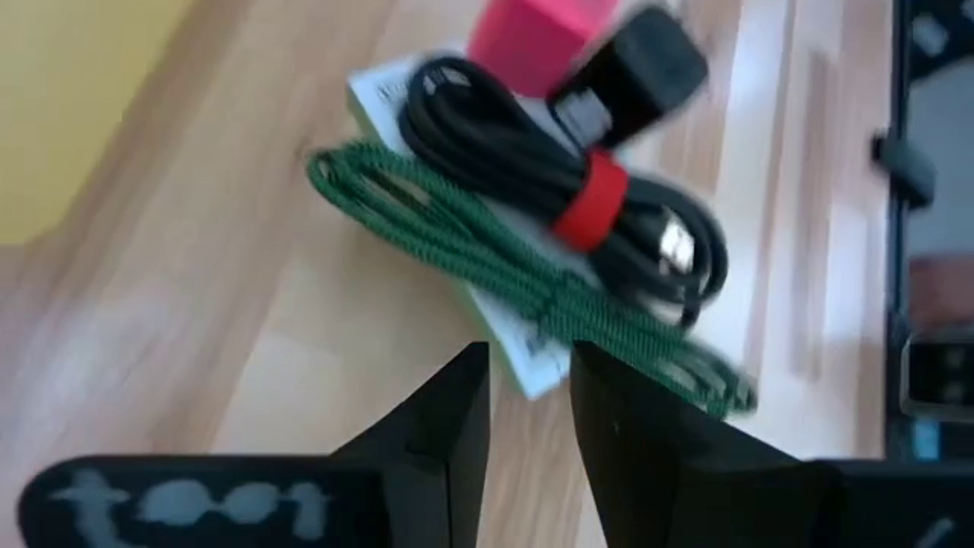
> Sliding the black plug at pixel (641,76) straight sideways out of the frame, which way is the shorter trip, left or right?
Right
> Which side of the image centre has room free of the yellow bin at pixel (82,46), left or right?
Right
